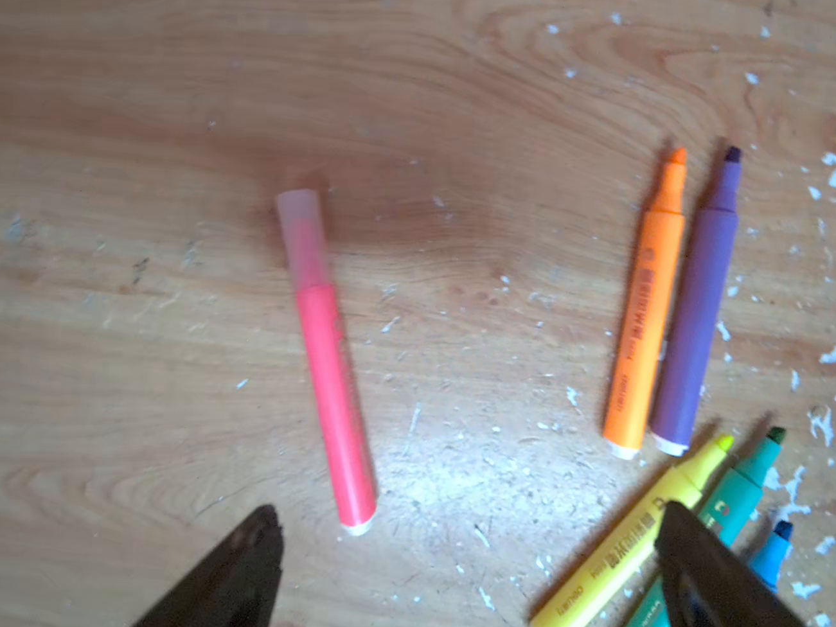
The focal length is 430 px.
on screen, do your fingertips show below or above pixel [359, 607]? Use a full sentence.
The fingertips appear above pixel [359, 607] in the picture.
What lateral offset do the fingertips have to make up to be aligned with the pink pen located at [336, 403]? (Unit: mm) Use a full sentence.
To line the gripper up with the pink pen located at [336, 403], it needs to move 50 mm left.
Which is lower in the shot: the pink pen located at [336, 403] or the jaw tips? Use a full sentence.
The jaw tips are lower in the shot.
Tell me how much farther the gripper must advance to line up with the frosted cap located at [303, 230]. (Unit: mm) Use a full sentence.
The fingertips would come level with the frosted cap located at [303, 230] after a forward move of 98 mm.
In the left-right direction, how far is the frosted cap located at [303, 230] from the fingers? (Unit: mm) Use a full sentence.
The TCP must translate sideways to align with the frosted cap located at [303, 230], by 61 mm left.
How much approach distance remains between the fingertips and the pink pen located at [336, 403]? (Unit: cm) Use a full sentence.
Along the tool axis, the pink pen located at [336, 403] sits beyond the tool tip by 7.3 cm.
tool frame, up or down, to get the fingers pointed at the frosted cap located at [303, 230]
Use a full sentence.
In the gripper's frame, pointing straight at the frosted cap located at [303, 230] requires the gripper to move up.
